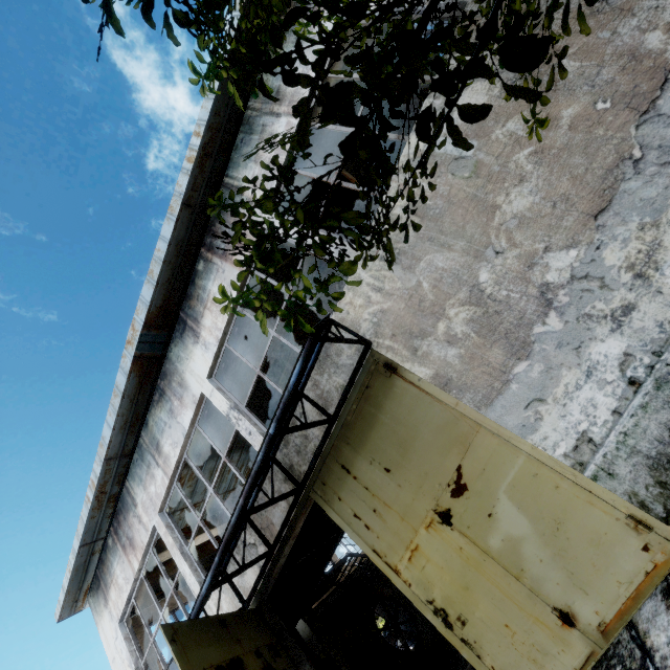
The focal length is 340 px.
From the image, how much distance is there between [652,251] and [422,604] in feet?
17.1

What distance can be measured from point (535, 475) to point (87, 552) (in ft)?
41.6

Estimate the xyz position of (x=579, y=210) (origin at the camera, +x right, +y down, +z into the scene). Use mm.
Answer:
(2849, -1446, 3904)

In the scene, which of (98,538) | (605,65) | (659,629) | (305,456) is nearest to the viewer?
(659,629)

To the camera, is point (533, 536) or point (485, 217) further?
point (485, 217)

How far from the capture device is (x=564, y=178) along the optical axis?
4008 millimetres

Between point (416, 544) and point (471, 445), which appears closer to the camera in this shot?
point (471, 445)

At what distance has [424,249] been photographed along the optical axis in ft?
16.3

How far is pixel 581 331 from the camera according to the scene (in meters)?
3.82

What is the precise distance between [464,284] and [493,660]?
4.71 m

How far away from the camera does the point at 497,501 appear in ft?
13.7

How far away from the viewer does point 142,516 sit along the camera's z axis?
923 cm

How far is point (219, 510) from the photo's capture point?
14.2m

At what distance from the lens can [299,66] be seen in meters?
6.75

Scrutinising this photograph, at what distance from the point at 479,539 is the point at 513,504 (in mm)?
668

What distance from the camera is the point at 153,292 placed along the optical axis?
26.9ft

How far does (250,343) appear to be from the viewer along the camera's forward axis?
450 inches

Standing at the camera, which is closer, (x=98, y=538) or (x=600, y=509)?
(x=600, y=509)

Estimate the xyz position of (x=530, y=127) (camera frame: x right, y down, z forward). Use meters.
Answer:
(1.75, -1.86, 2.99)

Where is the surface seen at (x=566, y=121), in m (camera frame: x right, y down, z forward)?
(2.79, -2.56, 4.03)

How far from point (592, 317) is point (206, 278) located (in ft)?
24.7

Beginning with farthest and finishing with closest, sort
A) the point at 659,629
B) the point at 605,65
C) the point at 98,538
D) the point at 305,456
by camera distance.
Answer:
1. the point at 98,538
2. the point at 305,456
3. the point at 605,65
4. the point at 659,629

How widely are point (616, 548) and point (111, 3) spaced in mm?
6788
